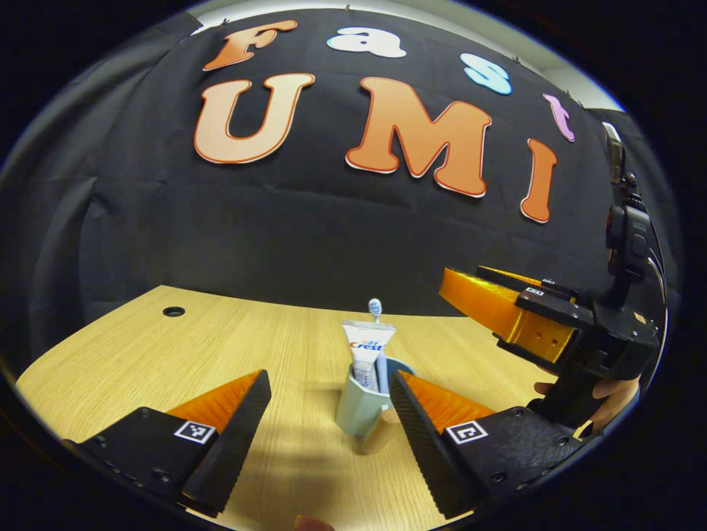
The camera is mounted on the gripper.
Camera-wise, the cup @ column 359, row 409 or the counter @ column 149, row 361, which is closer? The cup
distance from camera to the spot at pixel column 300, row 99? 447 mm
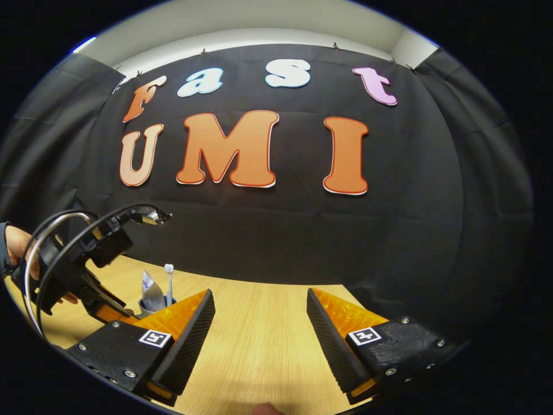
Camera-wise, the spot at pixel column 203, row 104 or the spot at pixel column 249, row 352, which is closer? The spot at pixel column 249, row 352
distance from camera to the spot at pixel column 318, row 240? 557 mm
